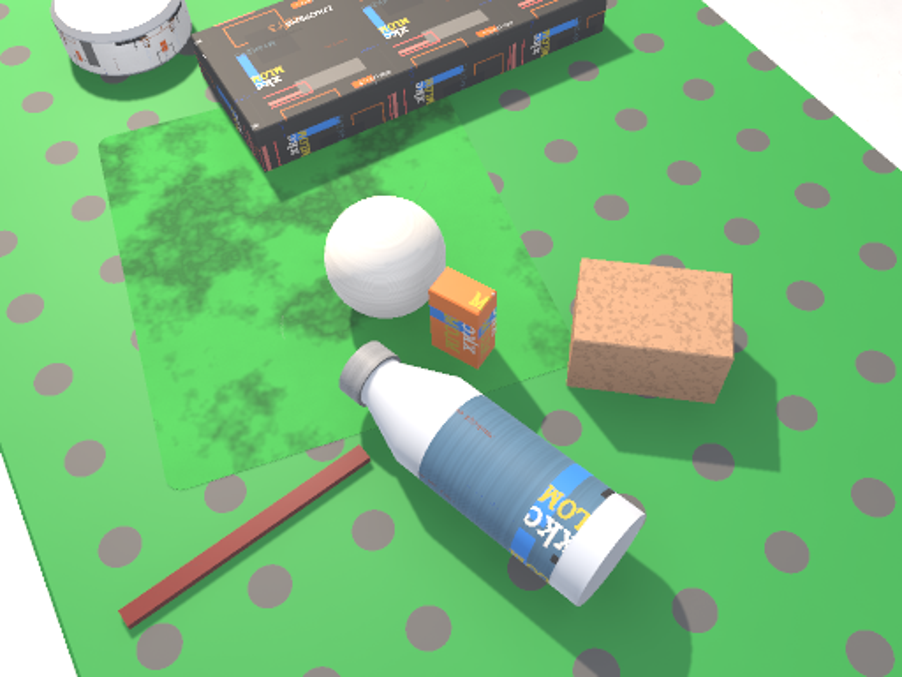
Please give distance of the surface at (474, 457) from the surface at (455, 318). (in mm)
82
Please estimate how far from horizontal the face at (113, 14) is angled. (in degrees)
0
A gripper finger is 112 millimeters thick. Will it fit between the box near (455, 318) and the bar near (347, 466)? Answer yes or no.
No.
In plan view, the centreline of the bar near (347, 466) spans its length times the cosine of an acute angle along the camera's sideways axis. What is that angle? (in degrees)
38
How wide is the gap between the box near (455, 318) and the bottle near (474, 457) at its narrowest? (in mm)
24
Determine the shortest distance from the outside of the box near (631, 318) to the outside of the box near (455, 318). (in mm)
39
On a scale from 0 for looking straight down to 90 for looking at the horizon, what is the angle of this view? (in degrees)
34
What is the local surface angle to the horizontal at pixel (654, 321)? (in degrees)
0
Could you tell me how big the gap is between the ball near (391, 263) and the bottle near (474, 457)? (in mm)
20
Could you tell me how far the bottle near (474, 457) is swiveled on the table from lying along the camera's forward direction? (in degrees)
47
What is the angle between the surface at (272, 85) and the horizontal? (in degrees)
0
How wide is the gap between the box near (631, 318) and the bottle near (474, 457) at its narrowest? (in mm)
45
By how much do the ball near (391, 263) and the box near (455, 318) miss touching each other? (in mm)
7
